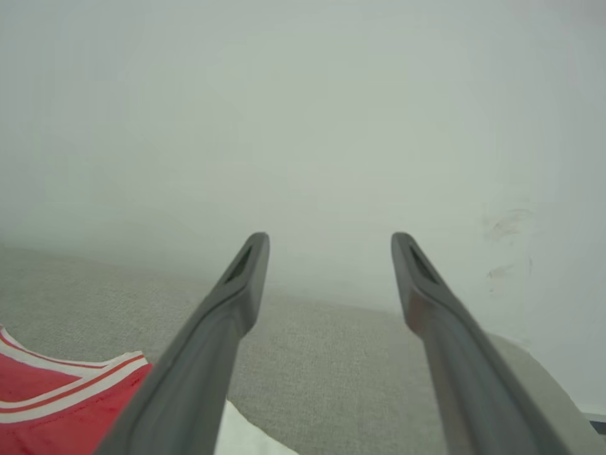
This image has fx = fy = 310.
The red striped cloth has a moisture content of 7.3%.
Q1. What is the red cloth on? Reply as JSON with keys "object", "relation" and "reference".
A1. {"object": "red cloth with white stripes", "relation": "on", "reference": "grey surface"}

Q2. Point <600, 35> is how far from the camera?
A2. 40.8 centimetres

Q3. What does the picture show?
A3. A robot gripper's two grey fingers in front of a grey surface with a red and white striped cloth on it, against a pale wall.

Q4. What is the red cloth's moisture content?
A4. 7.3%

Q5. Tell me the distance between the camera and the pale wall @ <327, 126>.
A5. 50.7 centimetres

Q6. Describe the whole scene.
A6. Two grey gripper fingers reach in from the bottom of the view over a grey, fabric-like surface. A red cloth with white stripes lies at the lower left, with some white material near the left finger. Behind the surface is a plain pale wall with a few faint smudges on the right.

